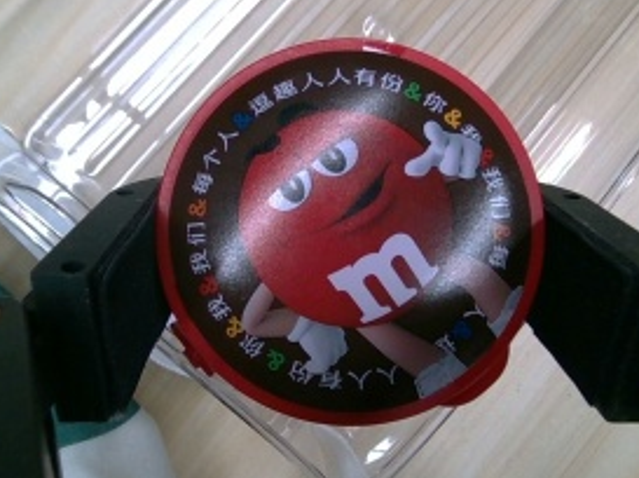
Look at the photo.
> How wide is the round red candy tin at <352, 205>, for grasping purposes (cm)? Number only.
6.5
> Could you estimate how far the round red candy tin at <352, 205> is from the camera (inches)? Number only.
3.4
